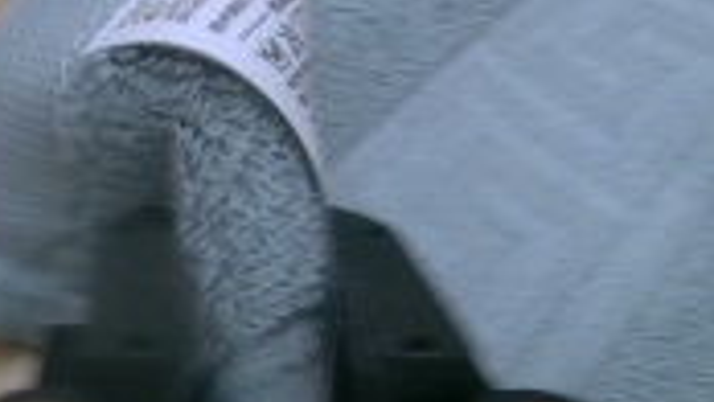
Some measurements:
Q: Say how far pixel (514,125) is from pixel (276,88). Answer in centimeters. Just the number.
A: 6.9
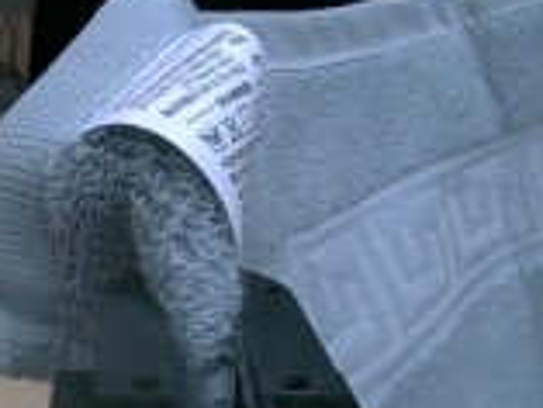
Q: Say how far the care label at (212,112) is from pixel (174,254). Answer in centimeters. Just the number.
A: 2.6
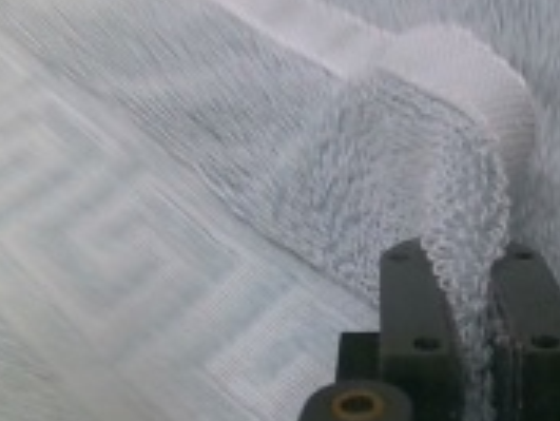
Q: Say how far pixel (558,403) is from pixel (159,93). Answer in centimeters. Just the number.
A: 13.3
